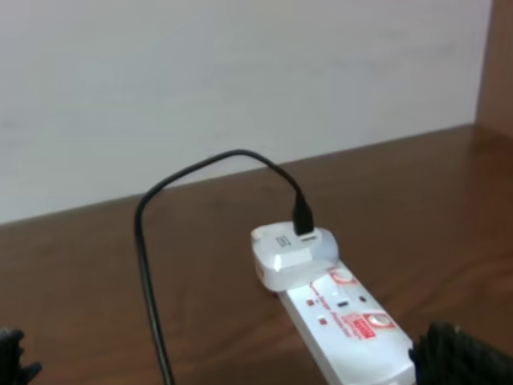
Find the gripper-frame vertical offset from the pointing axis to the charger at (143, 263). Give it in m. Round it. 0.16 m down
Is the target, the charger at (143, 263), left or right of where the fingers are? left
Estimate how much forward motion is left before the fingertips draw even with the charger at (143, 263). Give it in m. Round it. 0.31 m
